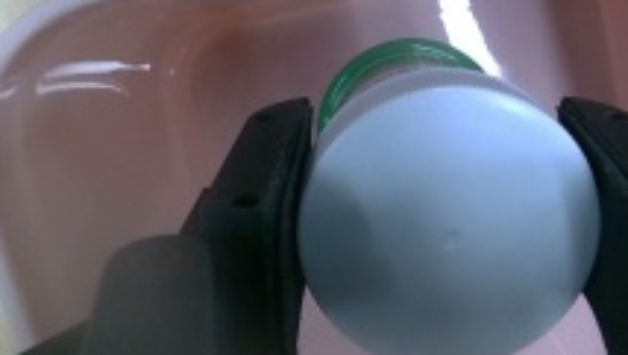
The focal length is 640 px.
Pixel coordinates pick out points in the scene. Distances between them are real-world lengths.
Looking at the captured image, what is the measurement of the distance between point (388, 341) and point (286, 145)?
3.0 centimetres

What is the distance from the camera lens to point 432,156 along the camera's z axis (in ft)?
0.258

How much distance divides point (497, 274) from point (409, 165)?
18 millimetres

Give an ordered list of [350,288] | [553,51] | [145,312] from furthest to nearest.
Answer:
[553,51]
[350,288]
[145,312]

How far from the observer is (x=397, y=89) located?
81 millimetres

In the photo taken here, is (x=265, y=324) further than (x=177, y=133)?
No

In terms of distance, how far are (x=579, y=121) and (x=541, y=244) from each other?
0.021m

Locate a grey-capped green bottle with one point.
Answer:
[447,236]

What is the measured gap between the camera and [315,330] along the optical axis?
238 millimetres

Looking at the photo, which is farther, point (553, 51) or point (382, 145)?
point (553, 51)

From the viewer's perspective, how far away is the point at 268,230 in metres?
0.075

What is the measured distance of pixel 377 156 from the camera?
0.079 m

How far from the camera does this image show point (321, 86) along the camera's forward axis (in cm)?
21.7

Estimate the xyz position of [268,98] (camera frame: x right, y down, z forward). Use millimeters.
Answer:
(-15, -27, 219)

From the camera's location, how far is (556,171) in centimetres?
7.9

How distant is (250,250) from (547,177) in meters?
0.038

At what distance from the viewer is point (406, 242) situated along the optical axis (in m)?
0.082

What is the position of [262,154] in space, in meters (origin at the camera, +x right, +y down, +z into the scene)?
(-0.007, -0.003, 0.087)

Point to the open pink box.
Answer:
(121, 10)
